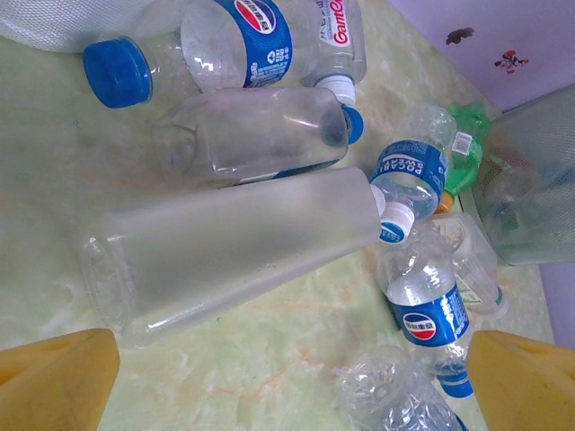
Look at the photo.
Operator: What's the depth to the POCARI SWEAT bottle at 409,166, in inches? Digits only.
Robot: 11.6
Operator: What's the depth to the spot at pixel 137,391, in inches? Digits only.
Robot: 6.7
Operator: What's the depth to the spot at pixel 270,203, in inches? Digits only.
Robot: 7.1
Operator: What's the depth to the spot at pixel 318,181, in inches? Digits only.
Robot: 8.2
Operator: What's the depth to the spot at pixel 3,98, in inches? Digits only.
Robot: 6.3
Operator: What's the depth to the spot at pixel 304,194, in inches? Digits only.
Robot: 7.8
